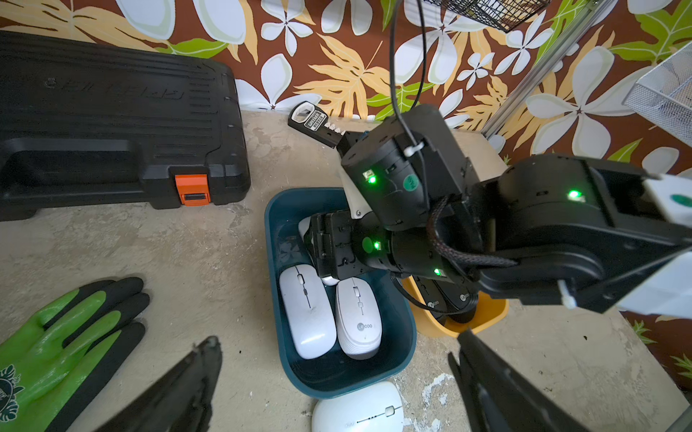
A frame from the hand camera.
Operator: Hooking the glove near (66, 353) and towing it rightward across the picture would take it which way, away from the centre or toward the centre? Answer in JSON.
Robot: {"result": "toward the centre"}
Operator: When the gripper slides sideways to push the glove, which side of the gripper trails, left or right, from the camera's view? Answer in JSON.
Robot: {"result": "right"}
